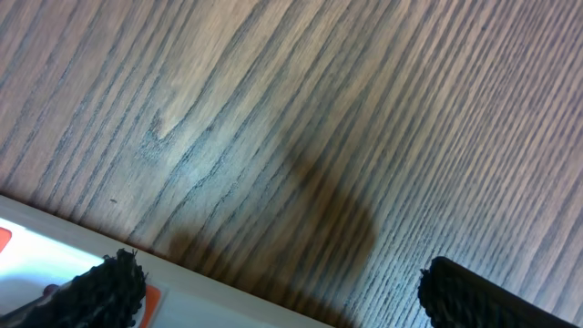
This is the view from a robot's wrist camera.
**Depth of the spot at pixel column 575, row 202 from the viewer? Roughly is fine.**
Approximately 0.12 m

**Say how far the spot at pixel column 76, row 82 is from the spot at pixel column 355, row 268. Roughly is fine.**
Approximately 0.14 m

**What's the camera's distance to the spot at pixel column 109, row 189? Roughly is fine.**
Approximately 0.12 m

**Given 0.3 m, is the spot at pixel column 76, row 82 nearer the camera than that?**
Yep

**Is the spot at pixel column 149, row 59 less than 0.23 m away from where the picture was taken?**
Yep

